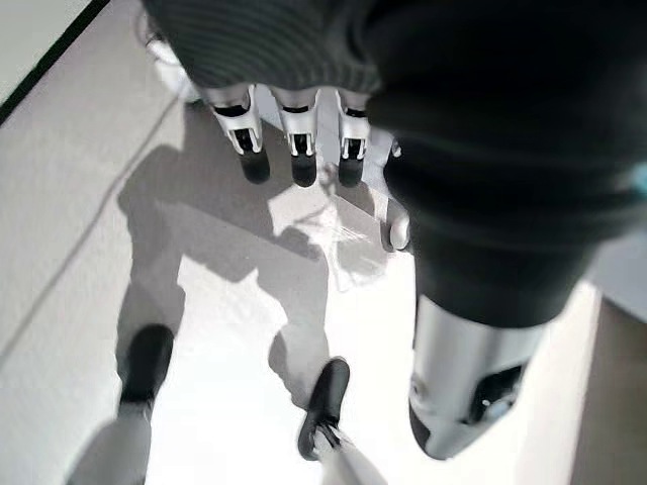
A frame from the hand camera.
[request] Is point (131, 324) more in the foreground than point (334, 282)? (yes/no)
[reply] Yes
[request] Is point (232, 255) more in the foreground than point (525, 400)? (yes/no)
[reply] Yes
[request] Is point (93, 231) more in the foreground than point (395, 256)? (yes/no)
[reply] Yes
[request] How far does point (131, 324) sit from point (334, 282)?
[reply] About 16.2 inches
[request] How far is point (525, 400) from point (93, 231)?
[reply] About 43.8 inches
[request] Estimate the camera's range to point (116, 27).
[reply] About 23.7 inches
